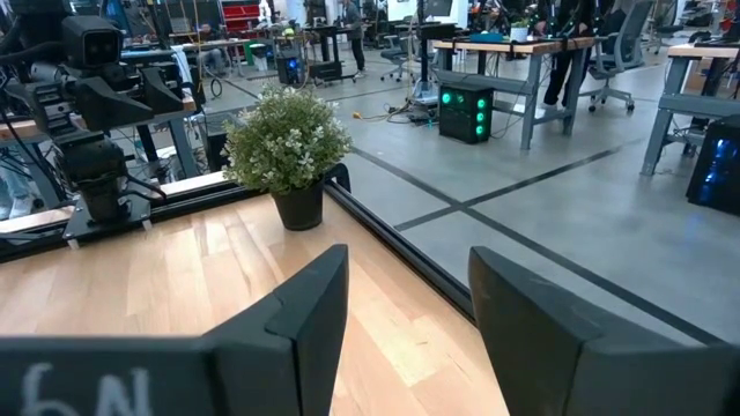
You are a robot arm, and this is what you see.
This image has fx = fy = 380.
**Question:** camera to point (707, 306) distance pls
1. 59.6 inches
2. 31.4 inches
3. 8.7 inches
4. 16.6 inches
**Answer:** 1

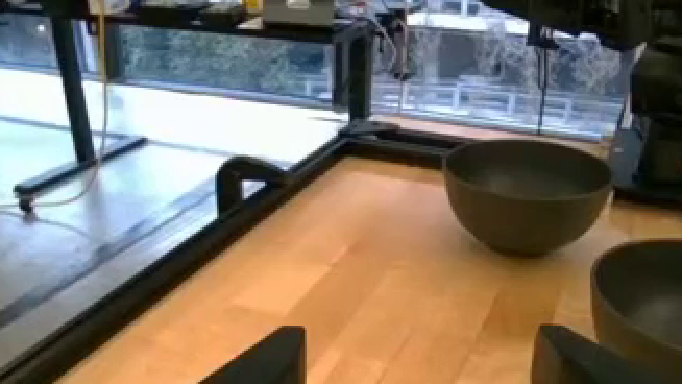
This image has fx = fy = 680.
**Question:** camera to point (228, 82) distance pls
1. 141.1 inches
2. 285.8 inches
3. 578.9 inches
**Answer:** 1

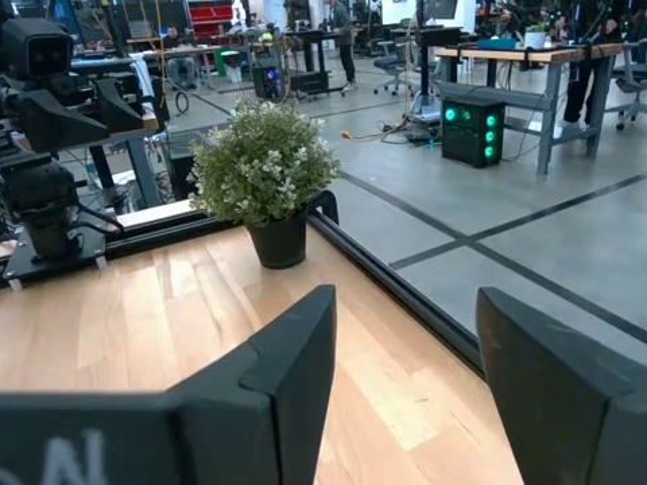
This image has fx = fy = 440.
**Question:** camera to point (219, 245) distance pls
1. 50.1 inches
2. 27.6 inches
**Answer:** 2

